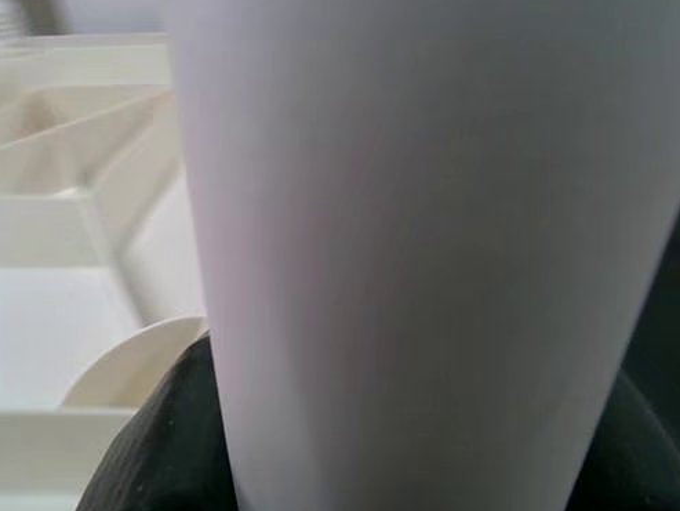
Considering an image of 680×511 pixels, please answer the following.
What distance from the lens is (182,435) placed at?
0.058m

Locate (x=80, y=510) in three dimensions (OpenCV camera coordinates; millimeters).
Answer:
(-27, 27, 57)

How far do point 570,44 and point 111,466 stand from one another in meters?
0.060

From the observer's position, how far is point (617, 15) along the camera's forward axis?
45 millimetres

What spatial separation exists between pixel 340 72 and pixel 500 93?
1.3 centimetres

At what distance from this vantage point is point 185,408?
0.061m

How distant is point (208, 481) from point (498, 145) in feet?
0.140

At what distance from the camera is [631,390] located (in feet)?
0.205

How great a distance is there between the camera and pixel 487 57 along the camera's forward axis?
46 millimetres

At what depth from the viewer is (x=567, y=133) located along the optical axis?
0.160 feet

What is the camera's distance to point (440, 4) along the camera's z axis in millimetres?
45

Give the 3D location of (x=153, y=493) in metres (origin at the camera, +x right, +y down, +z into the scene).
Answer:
(-0.018, 0.023, 0.053)

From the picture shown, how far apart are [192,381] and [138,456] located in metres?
0.010

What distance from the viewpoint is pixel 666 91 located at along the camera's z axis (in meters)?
0.049

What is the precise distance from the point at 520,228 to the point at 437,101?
14 millimetres

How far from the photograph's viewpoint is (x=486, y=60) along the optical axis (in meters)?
0.046

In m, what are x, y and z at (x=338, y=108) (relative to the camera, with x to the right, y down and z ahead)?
(0.000, -0.013, 0.049)

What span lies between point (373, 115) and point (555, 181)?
17 millimetres
